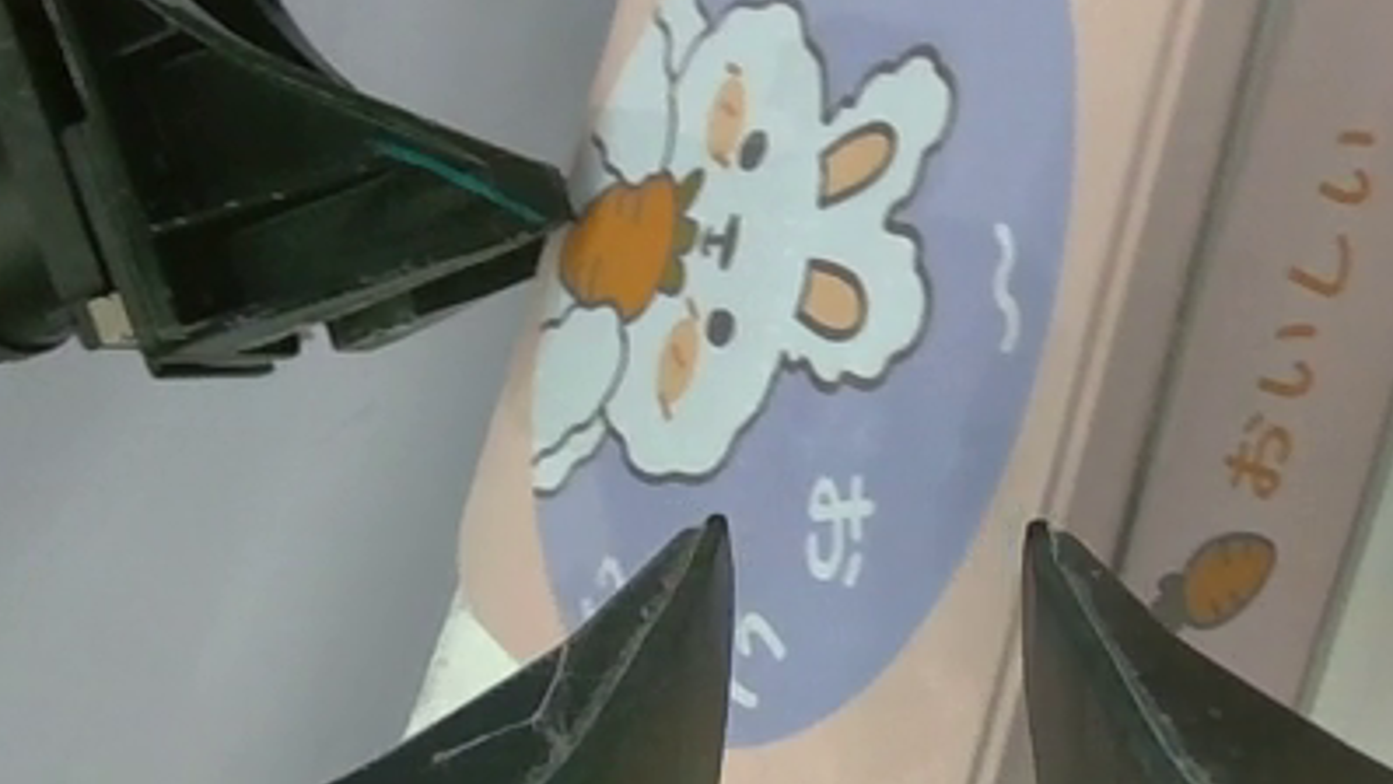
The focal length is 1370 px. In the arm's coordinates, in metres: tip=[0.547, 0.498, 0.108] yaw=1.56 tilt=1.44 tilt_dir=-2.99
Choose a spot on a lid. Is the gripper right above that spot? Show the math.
Lid: at (852, 309)
Going straight down, the gripper lands at: (1339, 693)
Gap right in the picture ≈ -0.034 m
Gap up in the picture ≈ 0.057 m
Picture right, in the arm's axes = (cos(yaw), sin(yaw)) = (cos(1.56), sin(1.56)) = (0.011, 1.000)
Picture up, in the arm's axes = (-sin(yaw), cos(yaw)) = (-1.000, 0.011)
Move = gap right × picture right + gap up × picture up = -0.034 × (0.011, 1.000) + 0.057 × (-1.000, 0.011) = (-0.057, -0.033) m
New position = tip + move = (0.547, 0.498) + (-0.057, -0.033) = (0.490, 0.465) m
Distance to move = √((-0.057)² + (-0.033)²) = 0.066 m
Lined up (within 0.02 m)? 0.066 ≥ 0.02, so no
